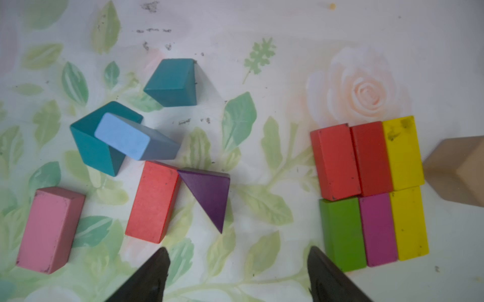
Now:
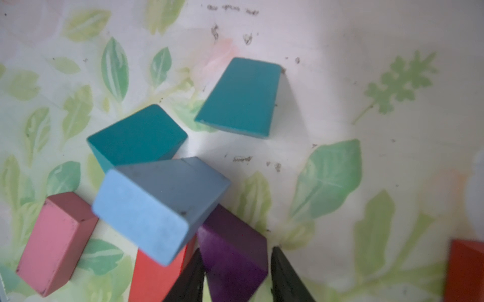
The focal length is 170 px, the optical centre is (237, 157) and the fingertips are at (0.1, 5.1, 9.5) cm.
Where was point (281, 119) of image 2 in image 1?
[202, 91]
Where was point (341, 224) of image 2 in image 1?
[253, 143]
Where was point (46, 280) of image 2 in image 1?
[49, 258]
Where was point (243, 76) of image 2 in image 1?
[170, 68]
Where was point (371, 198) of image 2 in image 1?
[265, 123]
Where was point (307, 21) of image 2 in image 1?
[202, 31]
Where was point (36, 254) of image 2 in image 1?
[34, 240]
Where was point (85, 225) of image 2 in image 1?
[75, 203]
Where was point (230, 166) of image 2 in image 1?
[178, 128]
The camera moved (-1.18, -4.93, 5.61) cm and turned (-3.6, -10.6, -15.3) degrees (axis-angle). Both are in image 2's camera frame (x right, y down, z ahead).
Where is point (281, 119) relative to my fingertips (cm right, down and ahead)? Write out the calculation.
Match in image 1: (202, 91)
Lens distortion: small, but non-square pixels can throw off triangulation
Depth ≈ 9.9 cm
Right of the camera = (x - centre x) * depth / focal length = (281 - 237) * 9.9 / 170 = 2.6 cm
Down from the camera = (y - centre y) * depth / focal length = (119 - 157) * 9.9 / 170 = -2.2 cm
From the fingertips = (right, down, depth) - fingertips = (2.6, -2.2, 9.9) - (0.1, 5.1, 9.5) = (2.5, -7.3, 0.4) cm
Between the fingers? no
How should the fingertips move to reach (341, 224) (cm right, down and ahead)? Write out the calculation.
Match in image 1: (253, 143)
Lens distortion: small
Corrected for the turn = (253, 143) rotated by (3.6, 10.6, 15.3) degrees = (290, 141)
Parallax in y = 141 - 224 = -83 px
Pixels from centre = 141 - 157 = -16 px
Depth = (focal length * move down - pixels from centre * move ahead) / parallax = (170 * (-4.93) - (-16) * 5.61) / (-83) = (-838.1 - (-89.76)) / (-83) = -748.34 / (-83) = 9.0 cm
Right of the camera ≈ 5.5 cm
Down from the camera ≈ 3.3 cm
From the fingertips = (right, down, depth) - fingertips = (5.5, 3.3, 9.0) - (0.1, 5.1, 9.5) = (5.4, -1.8, -0.5) cm
Between the fingers? no
